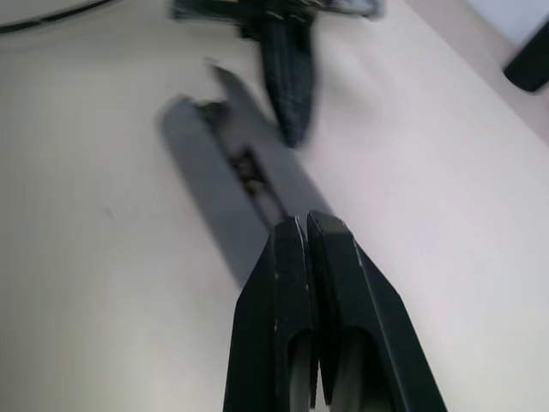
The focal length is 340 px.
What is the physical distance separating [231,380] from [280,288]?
1.8cm

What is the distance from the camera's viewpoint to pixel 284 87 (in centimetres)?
17.5

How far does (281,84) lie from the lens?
0.175m

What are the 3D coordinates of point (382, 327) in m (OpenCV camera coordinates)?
(0.019, 0.021, 0.058)

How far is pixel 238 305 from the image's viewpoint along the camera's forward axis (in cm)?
6.4

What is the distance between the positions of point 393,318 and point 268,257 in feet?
0.090

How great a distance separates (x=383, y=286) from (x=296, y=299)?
18 millimetres

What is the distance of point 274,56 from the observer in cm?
17.8

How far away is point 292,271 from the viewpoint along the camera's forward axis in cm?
6.7

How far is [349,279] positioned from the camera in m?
0.065

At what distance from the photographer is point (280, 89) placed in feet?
0.572

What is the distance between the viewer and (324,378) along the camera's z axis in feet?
0.216

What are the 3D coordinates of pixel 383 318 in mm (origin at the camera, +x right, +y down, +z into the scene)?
(20, 20, 60)

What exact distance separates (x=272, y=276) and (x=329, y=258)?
0.040ft

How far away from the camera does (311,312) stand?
6.0 cm

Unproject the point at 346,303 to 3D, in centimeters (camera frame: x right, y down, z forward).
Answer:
(1.4, 1.7, 6.0)
